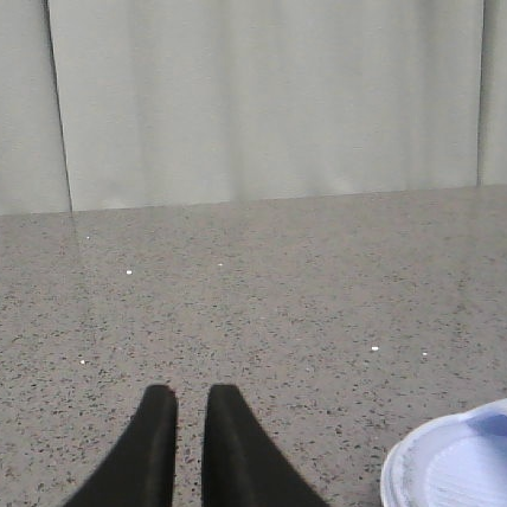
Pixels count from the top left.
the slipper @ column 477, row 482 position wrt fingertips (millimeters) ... 100 right / 72 down / 65 forward
